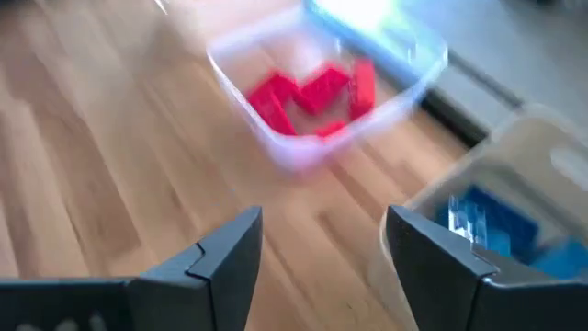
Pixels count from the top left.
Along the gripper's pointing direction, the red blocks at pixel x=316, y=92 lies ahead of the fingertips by 23.7 cm.
